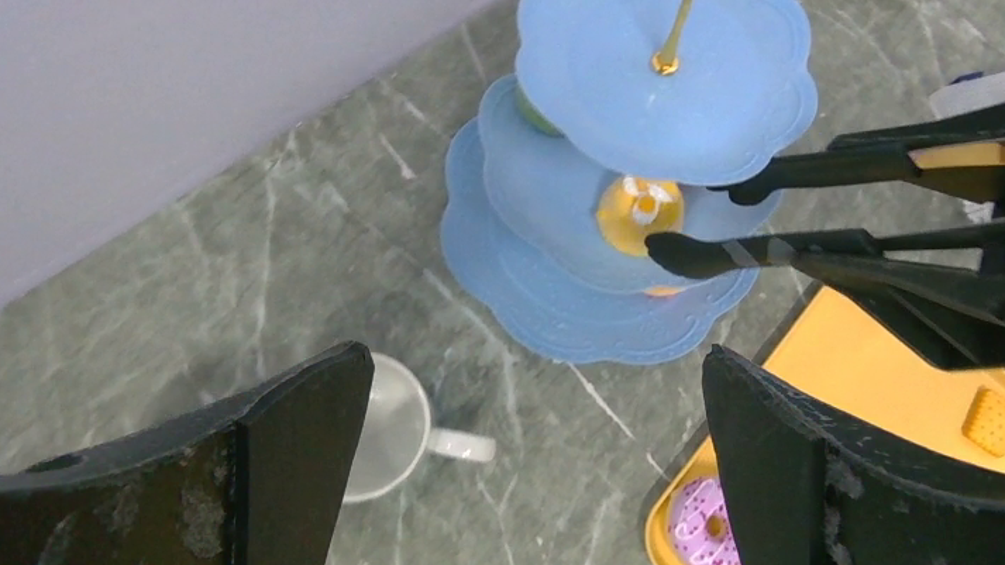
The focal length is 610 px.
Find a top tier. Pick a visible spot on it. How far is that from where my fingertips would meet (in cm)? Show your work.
Where the fingertips would meet: at (533, 354), depth ≈ 14.9 cm
Top tier: at (694, 124), depth ≈ 31.0 cm
Ahead = object depth − fingertip depth = 31.0 − 14.9 = 16.1 cm
Right of the fingertips ≈ 7.5 cm
Down from the fingertips ≈ -9.8 cm
Straight-line distance = √(ahead² + right² + down²) = √(16.1² + 7.5² + (-9.8)²) = 20.3 cm
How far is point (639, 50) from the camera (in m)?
0.320
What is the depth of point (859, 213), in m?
0.539
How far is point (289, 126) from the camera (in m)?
0.506
